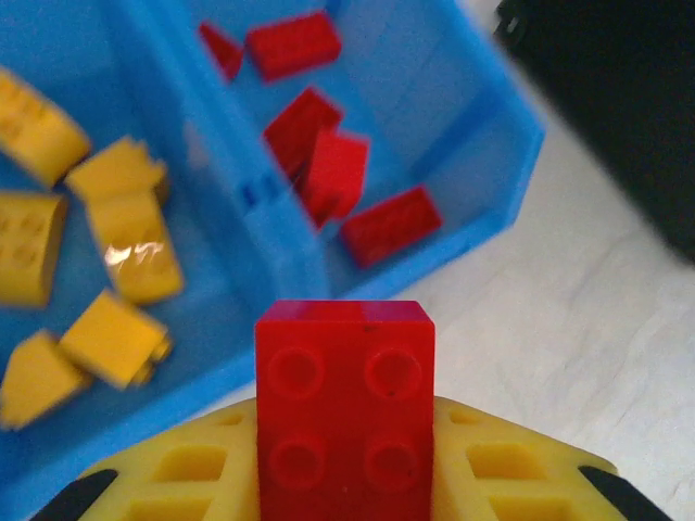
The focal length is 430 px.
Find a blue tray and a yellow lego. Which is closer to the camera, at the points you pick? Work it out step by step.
Blue tray: pixel (418, 84), depth ≈ 27.1 cm
Yellow lego: pixel (33, 217), depth ≈ 22.3 cm
Depths: 22.3 < 27.1
Closer: yellow lego
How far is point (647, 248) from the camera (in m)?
0.38
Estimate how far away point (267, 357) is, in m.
0.07
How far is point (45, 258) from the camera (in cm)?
22.4
